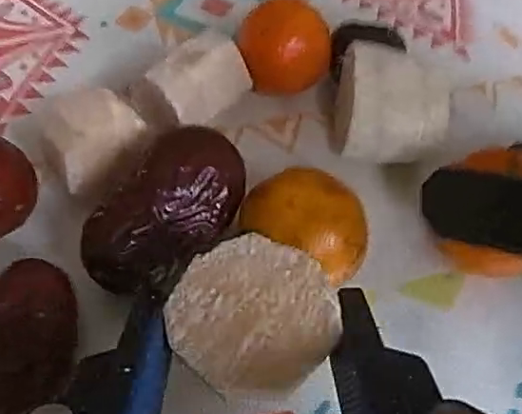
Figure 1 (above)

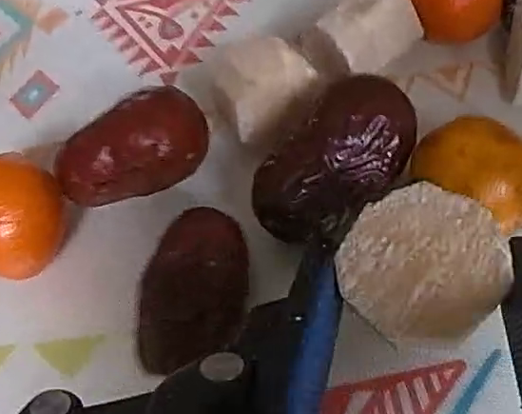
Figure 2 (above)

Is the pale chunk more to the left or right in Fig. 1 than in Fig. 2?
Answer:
Left
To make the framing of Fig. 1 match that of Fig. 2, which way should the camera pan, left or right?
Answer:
Left
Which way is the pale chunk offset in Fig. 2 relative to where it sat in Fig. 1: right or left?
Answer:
Right
